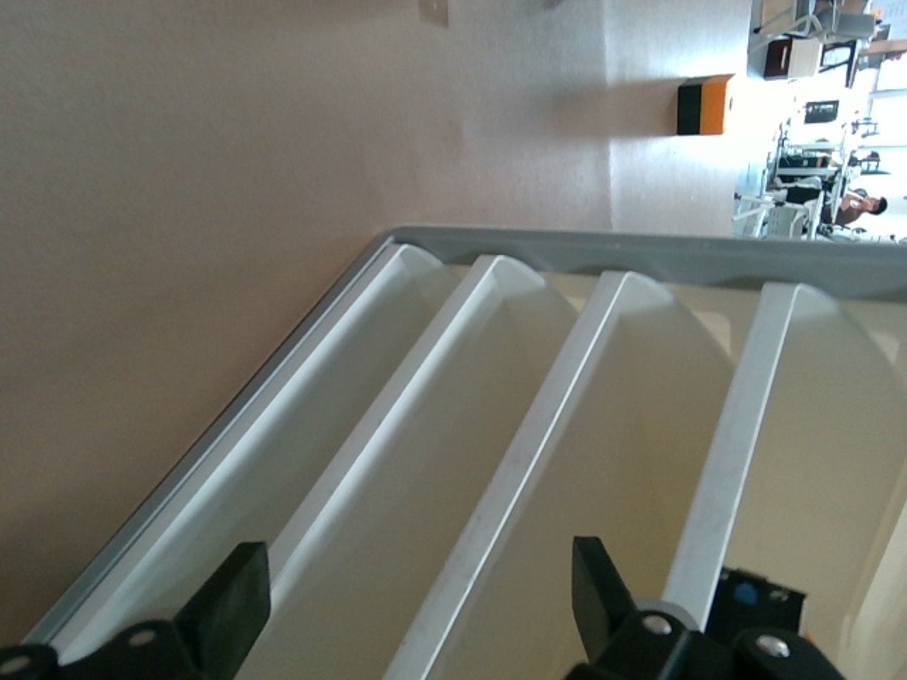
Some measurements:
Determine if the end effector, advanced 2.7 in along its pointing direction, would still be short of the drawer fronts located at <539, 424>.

No

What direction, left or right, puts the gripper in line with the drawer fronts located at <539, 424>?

Right

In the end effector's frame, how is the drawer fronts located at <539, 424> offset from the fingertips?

1.6 in right, then 1.1 in up, then 1.9 in forward

